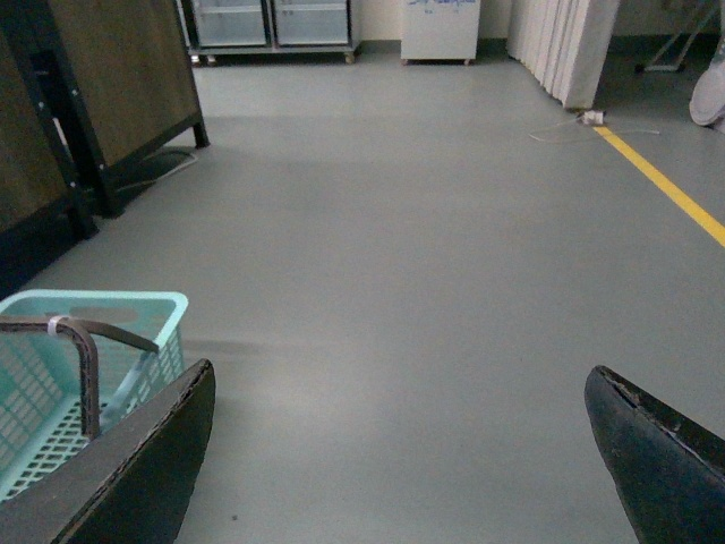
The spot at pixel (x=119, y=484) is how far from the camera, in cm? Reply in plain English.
The camera depth at the spot at pixel (x=119, y=484) is 6.6cm.
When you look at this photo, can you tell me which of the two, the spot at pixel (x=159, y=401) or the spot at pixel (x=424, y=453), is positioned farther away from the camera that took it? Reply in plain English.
Of the spot at pixel (x=159, y=401) and the spot at pixel (x=424, y=453), the one with the larger depth is the spot at pixel (x=424, y=453).
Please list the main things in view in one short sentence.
The view includes a grey floor, a basket with a dark handle, brown panels in a black frame, a wheeled metal rack, a white cabinet-like object, cables, a yellow floor line and two dark gripper fingers.
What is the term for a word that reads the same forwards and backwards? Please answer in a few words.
A palindrome
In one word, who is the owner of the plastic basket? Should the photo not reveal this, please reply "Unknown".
Unknown
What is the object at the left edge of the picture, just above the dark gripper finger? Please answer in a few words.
A pale green plastic basket
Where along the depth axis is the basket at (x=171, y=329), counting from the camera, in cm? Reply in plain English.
The estimated depth of the basket at (x=171, y=329) from the camera is 64.5cm.
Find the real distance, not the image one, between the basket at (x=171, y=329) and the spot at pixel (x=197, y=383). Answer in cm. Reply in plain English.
Between the basket at (x=171, y=329) and the spot at pixel (x=197, y=383), the distance is 60.9cm.
